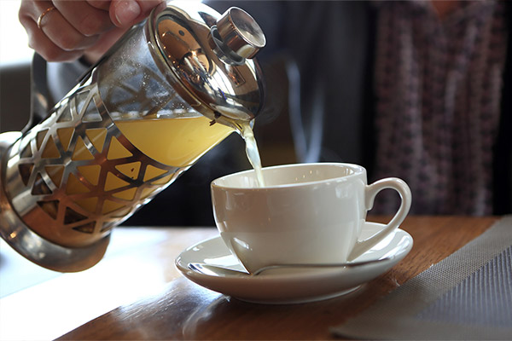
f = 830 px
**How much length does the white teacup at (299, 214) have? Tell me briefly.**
close to 118 millimetres

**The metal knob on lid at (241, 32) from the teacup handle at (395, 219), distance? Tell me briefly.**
Looks like 152 millimetres.

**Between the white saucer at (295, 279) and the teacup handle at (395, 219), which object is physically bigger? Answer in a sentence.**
I'd go with the white saucer.

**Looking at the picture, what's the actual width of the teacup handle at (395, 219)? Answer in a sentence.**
My estimate is 26 millimetres.

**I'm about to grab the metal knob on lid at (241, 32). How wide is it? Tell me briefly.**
About 32 millimetres.

